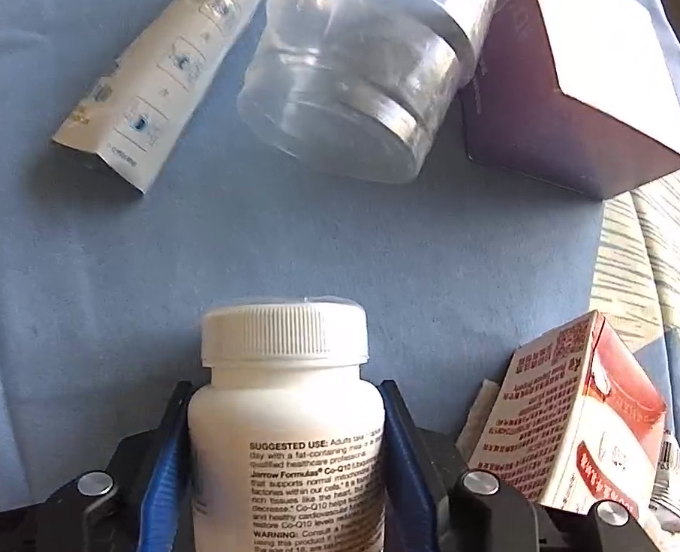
1. Which one is deeper in the image, the white squeezed tube at (x=173, y=67) or the white plastic pill bottle at (x=284, y=496)?
white squeezed tube
2. Is the maroon cardboard box at (x=570, y=89) at less than 20 cm from the camera?
yes
3. Is pixel (x=219, y=115) nearer the camera than pixel (x=555, y=36), or is it the reverse?
pixel (x=555, y=36)
4. Which one is closer up, pixel (x=163, y=445) or the blue tablecloth at (x=44, y=270)?
pixel (x=163, y=445)
5. What's the distance to pixel (x=391, y=454) from the camera position (cm)?
9.3
6. How far does the camera sit from pixel (x=135, y=313) (cm)?
12.0
7. 20 cm — is pixel (x=426, y=115) closer than that to the camera?
yes
8. Estimate the camera's range to pixel (x=87, y=26). Answer in cm.
12.7
